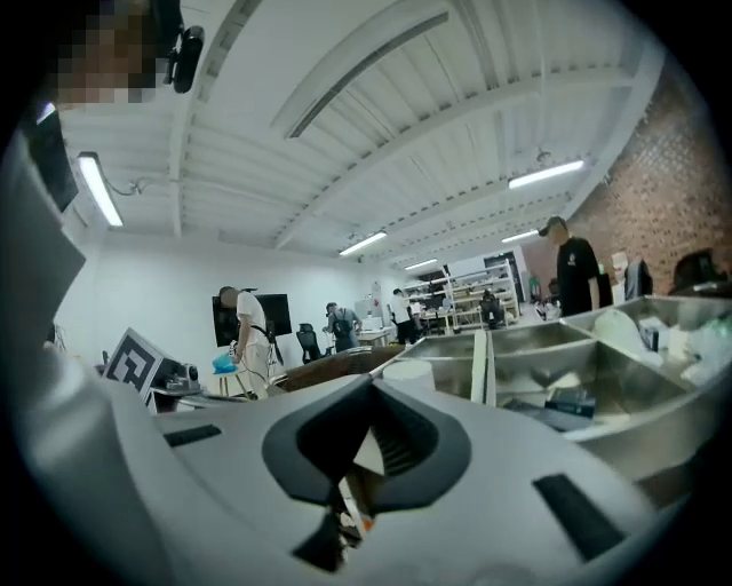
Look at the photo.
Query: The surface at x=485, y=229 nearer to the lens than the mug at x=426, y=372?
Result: Nope
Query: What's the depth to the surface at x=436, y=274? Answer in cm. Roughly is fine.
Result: 457cm from the camera.
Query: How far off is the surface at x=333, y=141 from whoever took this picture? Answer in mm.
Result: Around 1414mm.
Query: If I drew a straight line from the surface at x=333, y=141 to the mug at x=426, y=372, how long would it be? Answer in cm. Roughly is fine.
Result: Best guess: 205cm.
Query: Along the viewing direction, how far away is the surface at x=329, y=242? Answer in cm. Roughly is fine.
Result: Maybe 375cm.
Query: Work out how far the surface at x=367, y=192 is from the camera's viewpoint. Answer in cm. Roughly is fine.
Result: 234cm.
